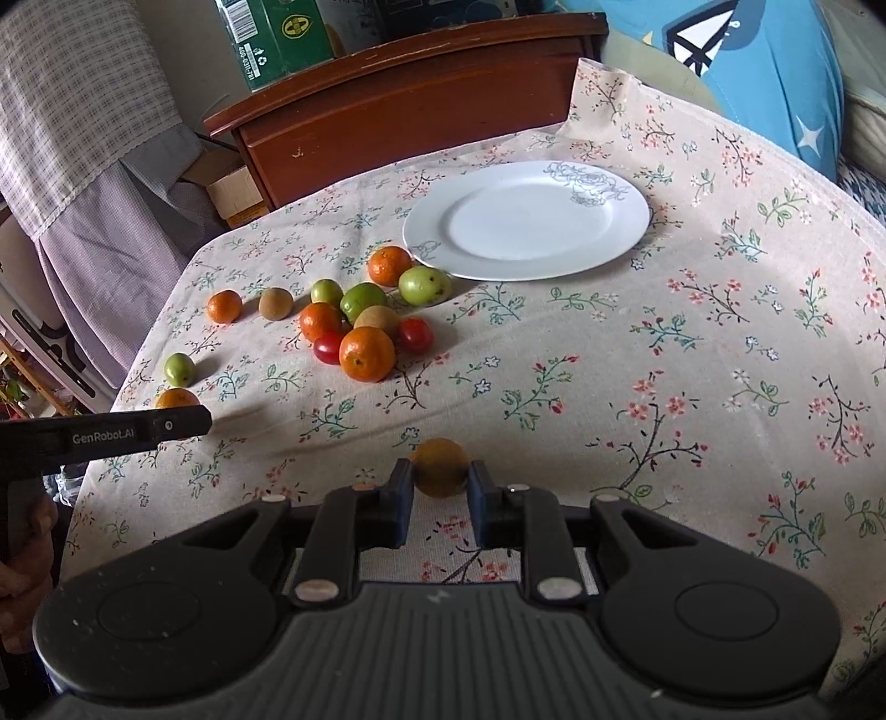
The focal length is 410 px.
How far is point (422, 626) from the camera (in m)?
0.049
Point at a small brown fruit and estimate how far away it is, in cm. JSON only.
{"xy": [441, 466], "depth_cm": 14.2}
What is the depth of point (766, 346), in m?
0.184
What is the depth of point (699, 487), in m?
0.149
